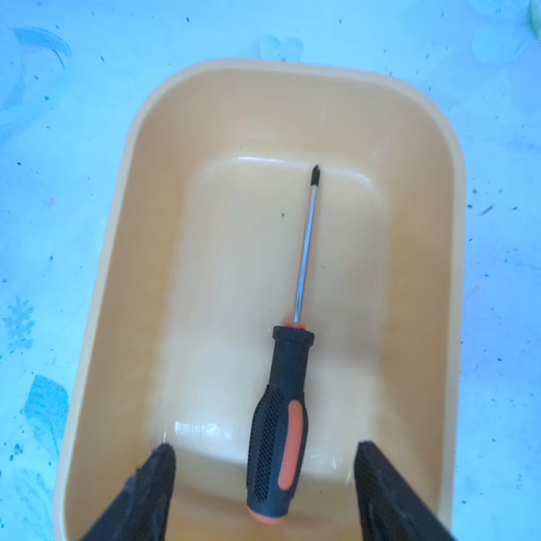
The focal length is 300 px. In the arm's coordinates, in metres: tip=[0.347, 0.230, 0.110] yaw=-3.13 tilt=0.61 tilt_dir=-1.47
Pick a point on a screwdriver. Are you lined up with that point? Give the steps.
Screwdriver: pixel (278, 429)
Going straight down, the gripper lands at: (271, 401)
Error right in the picture ≈ 0.004 m
Error up in the picture ≈ -0.013 m
Picture right, in the arm's axes = (cos(yaw), sin(yaw)) = (cos(-3.13), sin(-3.13)) = (-1.000, -0.012)
Picture up, in the arm's axes = (-sin(yaw), cos(yaw)) = (0.012, -1.000)
Move = error right × picture right + error up × picture up = 0.004 × (-1.000, -0.012) + (-0.013) × (0.012, -1.000) = (-0.004, 0.013) m
Target = tip + move = (0.347, 0.230) + (-0.004, 0.013) = (0.343, 0.243) m
Distance to move = √((-0.004)² + 0.013²) = 0.014 m
Lined up (within 0.02 m)? 0.014 < 0.02, so yes
